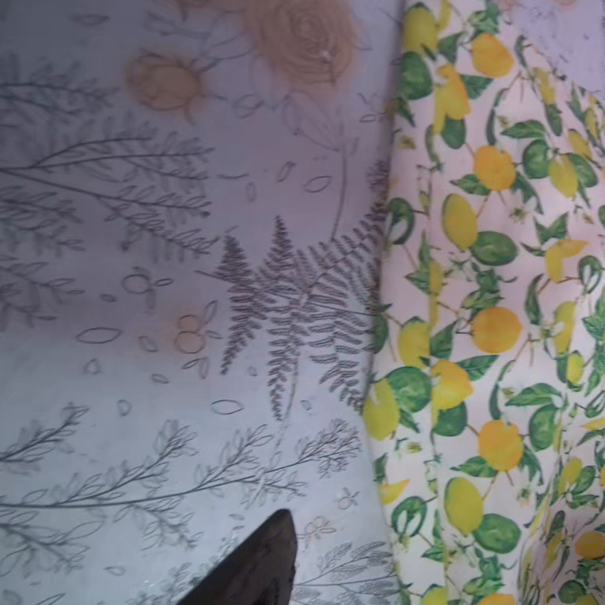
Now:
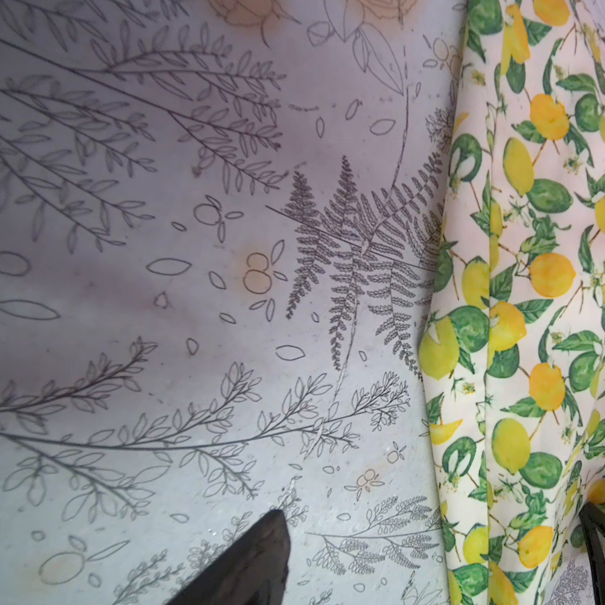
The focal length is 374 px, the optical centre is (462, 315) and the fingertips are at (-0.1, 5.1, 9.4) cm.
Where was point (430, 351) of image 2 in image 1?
[370, 412]
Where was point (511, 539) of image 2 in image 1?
out of view
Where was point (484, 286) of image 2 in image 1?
[423, 345]
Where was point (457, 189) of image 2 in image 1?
[390, 252]
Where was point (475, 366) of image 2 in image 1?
[419, 426]
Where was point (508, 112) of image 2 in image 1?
[446, 169]
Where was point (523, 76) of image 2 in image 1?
[463, 130]
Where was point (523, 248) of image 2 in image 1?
[466, 304]
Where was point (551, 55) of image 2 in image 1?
[494, 106]
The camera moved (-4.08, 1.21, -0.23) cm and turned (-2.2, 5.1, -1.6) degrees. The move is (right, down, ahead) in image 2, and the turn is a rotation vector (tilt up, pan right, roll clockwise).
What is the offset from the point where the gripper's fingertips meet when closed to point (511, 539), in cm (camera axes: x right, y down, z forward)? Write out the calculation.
Same point in image 1: out of view, so can't triangulate
Depth by eye ≈ 19.7 cm
Right of the camera ≈ 2.6 cm
Down from the camera ≈ 11.0 cm
From the fingertips = (right, down, depth) − fingertips = (2.6, 11.0, 19.7) − (-0.1, 5.1, 9.4) = (2.7, 5.9, 10.3) cm
Is that point where the fingertips would close? no
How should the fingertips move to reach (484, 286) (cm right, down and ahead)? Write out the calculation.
Same point in image 1: (423, 345)
Lens distortion: small
With the camera's turn undone = (423, 345) rotated by (2.2, -5.1, 1.6) degrees = (388, 329)
Shift in x = 388 − 484 = -96 px
Pixels from centre = 388 − 462 = -74 px
Depth = (focal length × move right − pixels from centre × move ahead) ÷ shift = (374 × (-4.08) − (-74) × (-0.23)) ÷ (-96) = (-1525.92 − 17.02) ÷ (-96) = -1542.94 ÷ (-96) = 16.1 cm
Right of the camera = (x − centre x) × depth ÷ focal length = (484 − 462) × 16.1 ÷ 374 = 0.9 cm
Down from the camera = (y − centre y) × depth ÷ focal length = (286 − 315) × 16.1 ÷ 374 = -1.2 cm
From the fingertips = (right, down, depth) − fingertips = (0.9, -1.2, 16.1) − (-0.1, 5.1, 9.4) = (1.0, -6.3, 6.7) cm
Is that point where the fingertips would close? no
